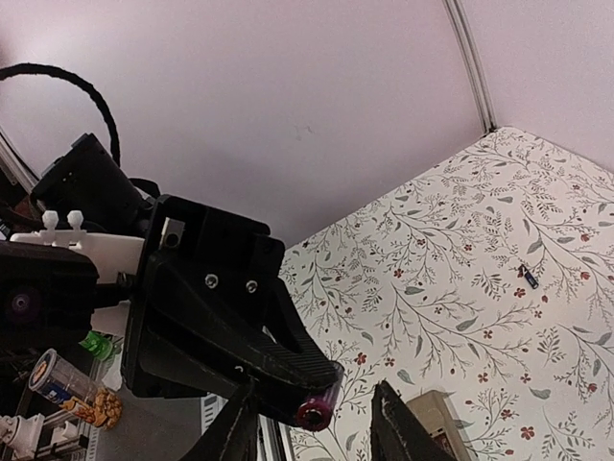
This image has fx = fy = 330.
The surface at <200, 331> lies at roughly 110 mm from the camera.
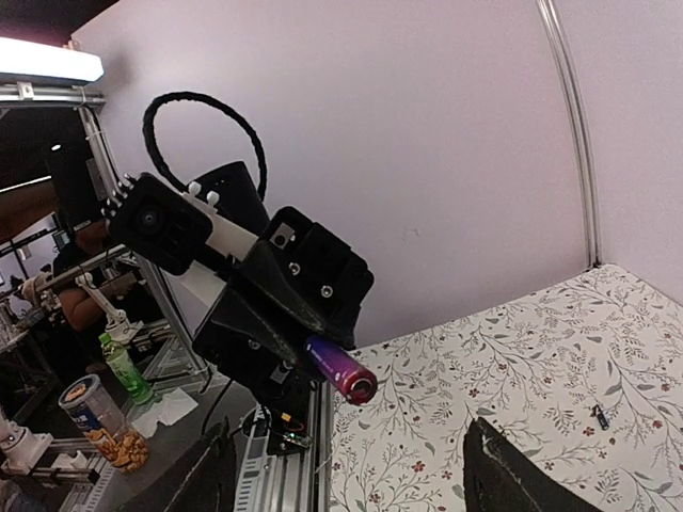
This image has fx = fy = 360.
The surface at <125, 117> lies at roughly 661 mm from the camera.
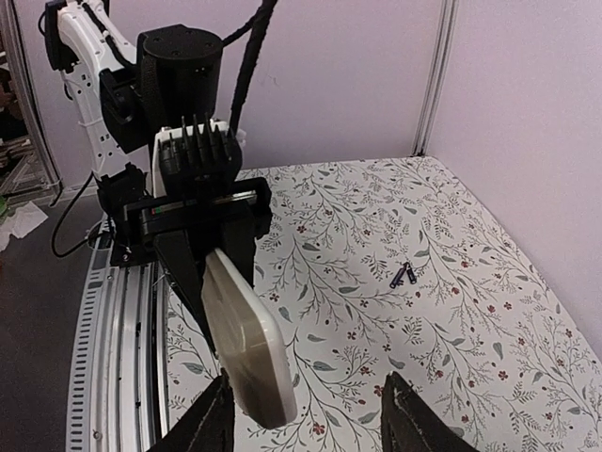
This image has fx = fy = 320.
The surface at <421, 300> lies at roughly 491 mm from the camera.
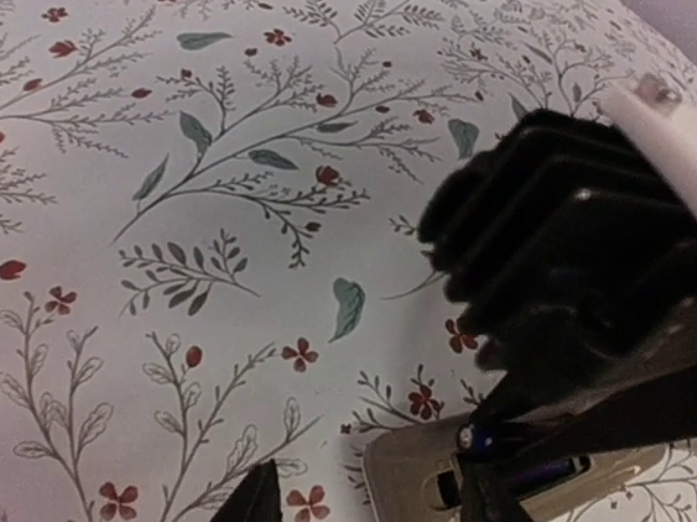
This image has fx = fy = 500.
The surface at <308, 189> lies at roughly 221 mm from the camera.
